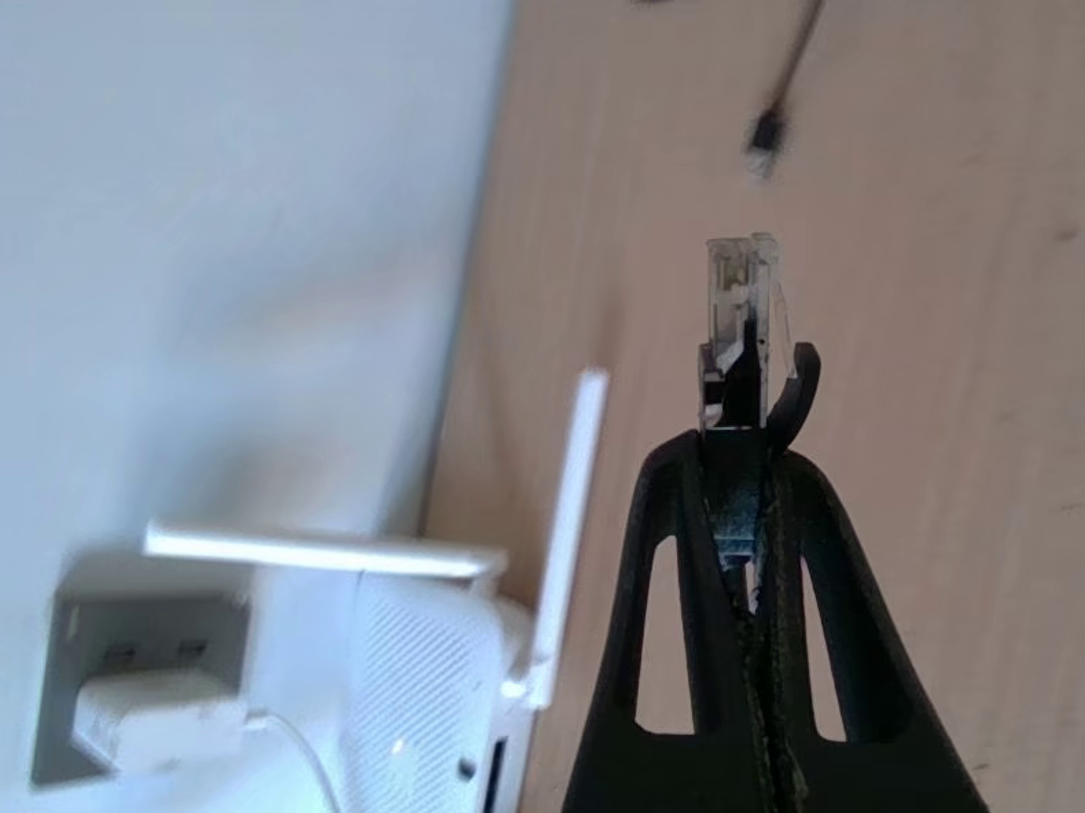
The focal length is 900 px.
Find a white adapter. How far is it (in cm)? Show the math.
Pixel: (154, 718)
Edges: (157, 672), (163, 768)
Apparent size = sqrt((163 - 157)**2 + (768 - 672)**2) = 96 px
Real size ~ 4.6 cm
Distance = focal length * real size / apparent size = 900 * 4.6 / 96 = 43.1 cm
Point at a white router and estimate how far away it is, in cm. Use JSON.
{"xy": [448, 688], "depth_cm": 46.8}
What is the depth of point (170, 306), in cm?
40.2
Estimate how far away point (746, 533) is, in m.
0.120
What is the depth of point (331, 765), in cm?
52.0
